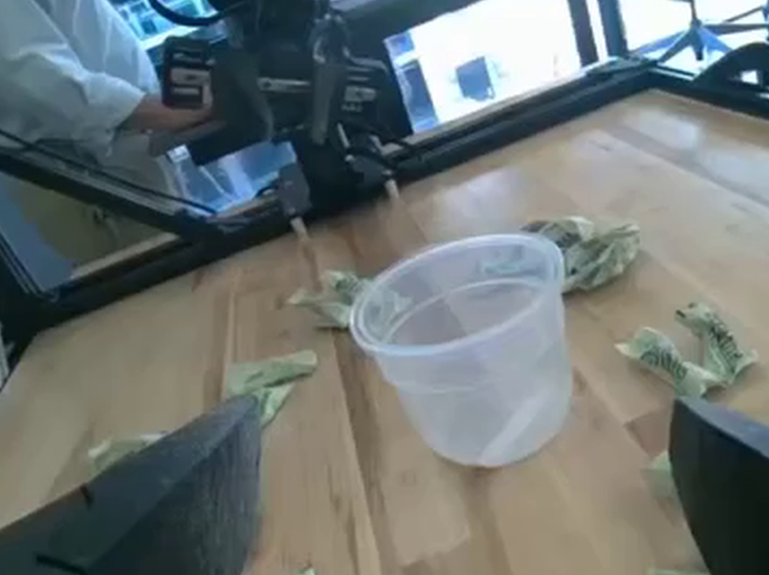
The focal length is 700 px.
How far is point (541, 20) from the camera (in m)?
3.107
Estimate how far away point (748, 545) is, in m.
0.086
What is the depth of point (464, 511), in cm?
32.8
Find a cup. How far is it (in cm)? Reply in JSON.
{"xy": [468, 345], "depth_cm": 29.3}
